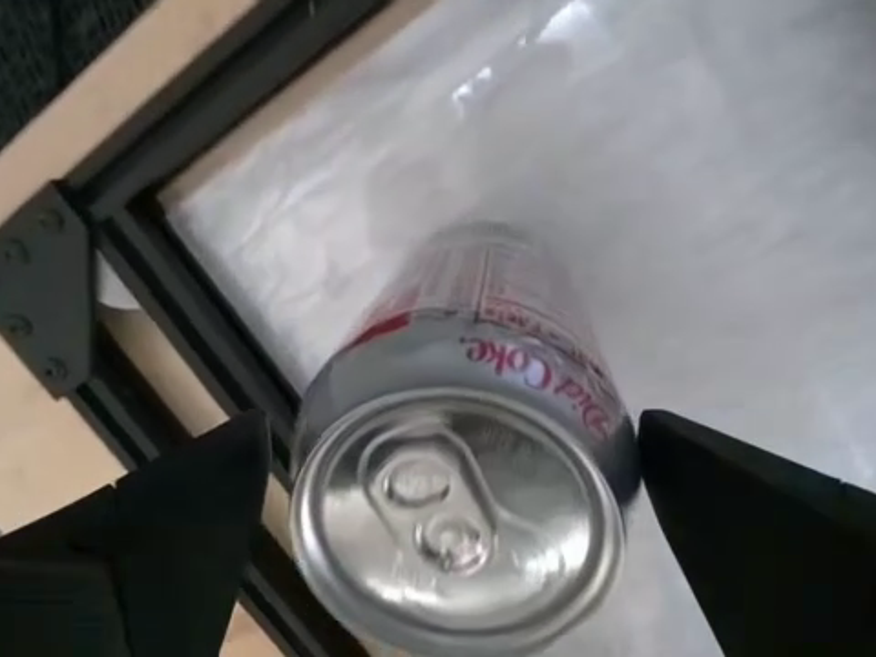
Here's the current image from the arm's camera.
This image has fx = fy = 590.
Guess how far the Diet Coke can at (x=453, y=493) is from the lens.
A. 143 mm B. 90 mm

B. 90 mm

Exercise: find the lateral displacement from the fingertips to the Diet Coke can at (x=453, y=493). Measure in millimeters.

left 2 mm

